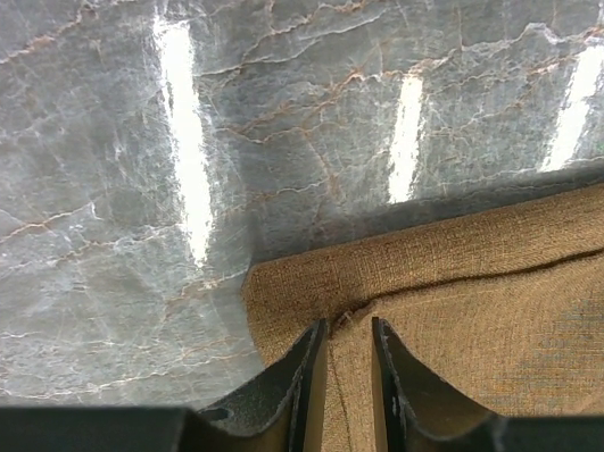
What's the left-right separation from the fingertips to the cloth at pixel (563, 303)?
Right 9.0 centimeters.

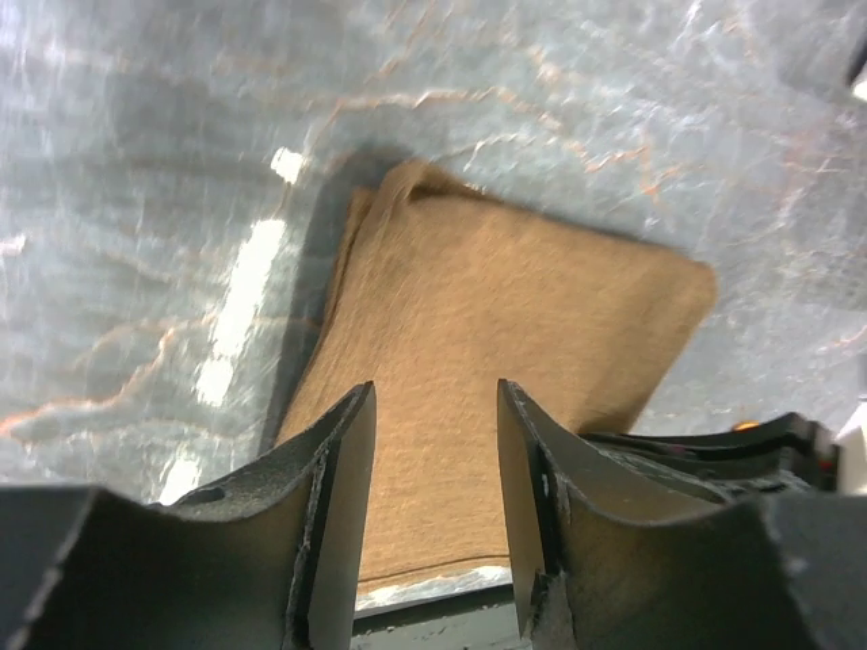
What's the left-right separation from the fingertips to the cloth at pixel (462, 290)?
Right 1.1 centimeters.

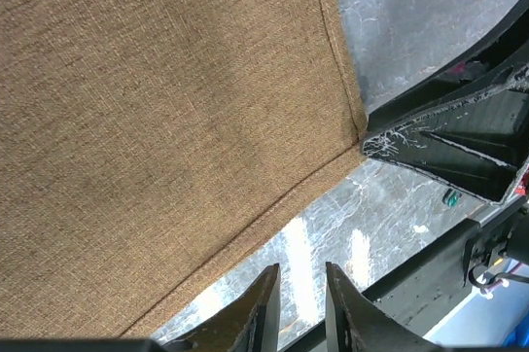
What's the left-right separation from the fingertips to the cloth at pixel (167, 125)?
Left 5.6 centimeters.

